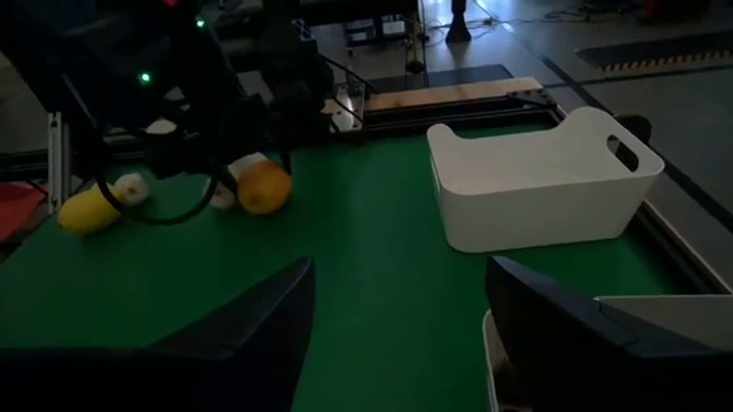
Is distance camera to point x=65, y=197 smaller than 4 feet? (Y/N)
Y

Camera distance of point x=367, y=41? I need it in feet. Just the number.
11.3

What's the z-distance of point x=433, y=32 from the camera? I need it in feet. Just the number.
12.3

